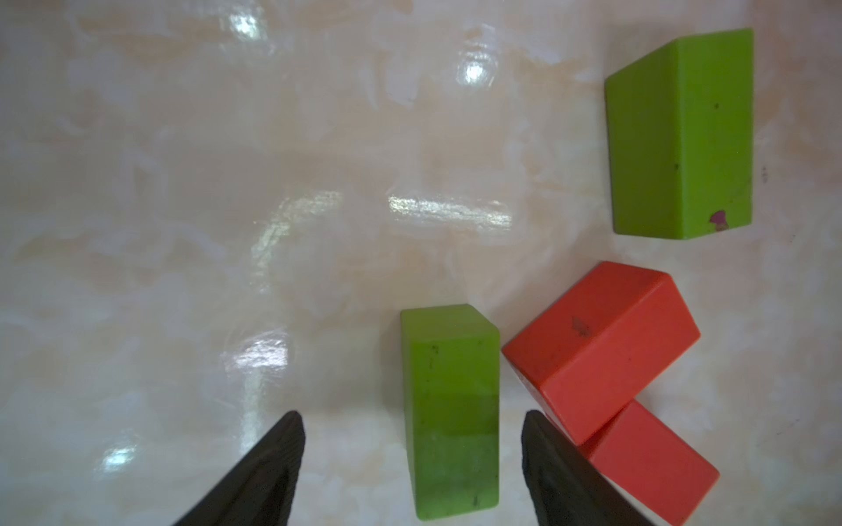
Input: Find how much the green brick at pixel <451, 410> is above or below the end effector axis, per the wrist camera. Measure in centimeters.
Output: up 0.8 cm
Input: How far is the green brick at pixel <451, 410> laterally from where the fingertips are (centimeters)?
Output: right 1.1 cm
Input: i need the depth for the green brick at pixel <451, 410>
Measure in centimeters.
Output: approx. 9.0 cm
